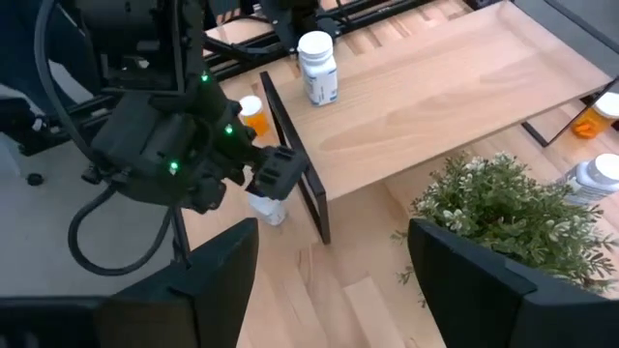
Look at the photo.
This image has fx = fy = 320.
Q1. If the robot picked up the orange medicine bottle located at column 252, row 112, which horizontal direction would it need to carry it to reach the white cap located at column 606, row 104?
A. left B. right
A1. B

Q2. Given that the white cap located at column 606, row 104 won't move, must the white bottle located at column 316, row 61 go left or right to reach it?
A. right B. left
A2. A

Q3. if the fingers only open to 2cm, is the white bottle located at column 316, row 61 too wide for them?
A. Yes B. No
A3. A

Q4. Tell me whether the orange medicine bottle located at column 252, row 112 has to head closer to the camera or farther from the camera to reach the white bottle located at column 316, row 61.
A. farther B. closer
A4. B

